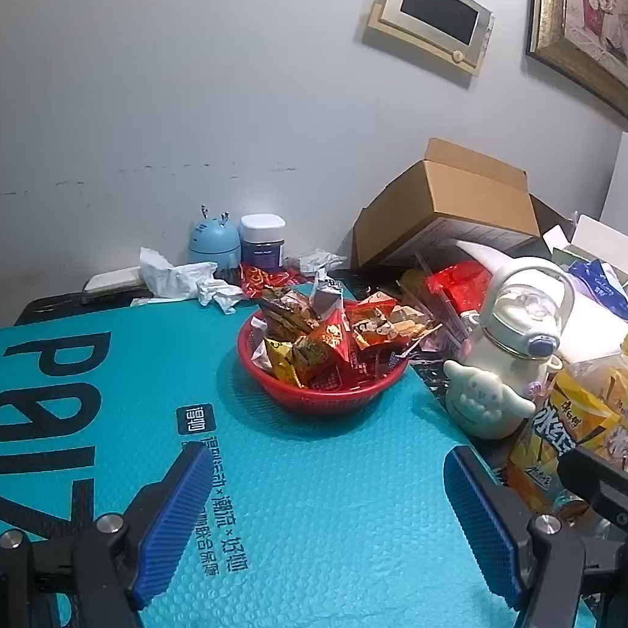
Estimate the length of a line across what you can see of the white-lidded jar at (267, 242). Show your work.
Actual size ≈ 6.8 cm
Opposite edges: (240, 240), (283, 244)
Size in the image = √((283 - 240)² + (244 - 240)²) = 43 px
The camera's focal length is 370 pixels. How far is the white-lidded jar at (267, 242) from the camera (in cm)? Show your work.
Distance = focal length · actual size / size in the image = 370 · 6.8 / 43 = 58.5 cm
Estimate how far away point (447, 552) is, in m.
0.262
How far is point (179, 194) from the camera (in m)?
0.529
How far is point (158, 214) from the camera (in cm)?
53.4
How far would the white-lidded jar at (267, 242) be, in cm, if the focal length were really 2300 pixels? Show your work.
Distance = focal length · actual size / size in the image = 2300 · 6.8 / 43 = 363.7 cm
